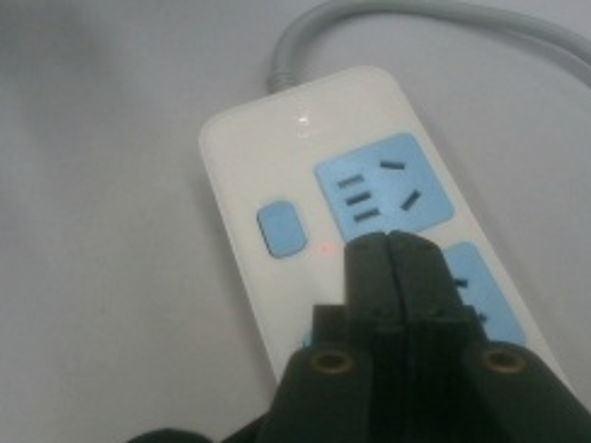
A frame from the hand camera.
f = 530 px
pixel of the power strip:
(362, 192)
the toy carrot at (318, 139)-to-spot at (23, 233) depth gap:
Toy carrot not visible
